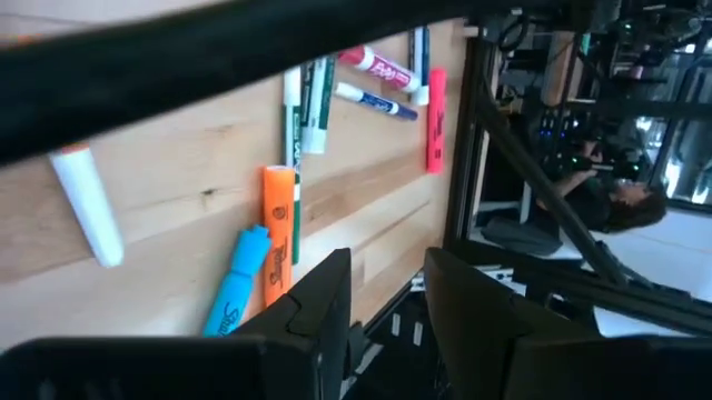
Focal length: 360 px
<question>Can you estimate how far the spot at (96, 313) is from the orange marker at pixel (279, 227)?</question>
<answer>0.099 metres.</answer>
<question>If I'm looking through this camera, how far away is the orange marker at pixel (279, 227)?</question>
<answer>0.221 metres.</answer>
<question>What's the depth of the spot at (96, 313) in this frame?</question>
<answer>0.155 metres.</answer>
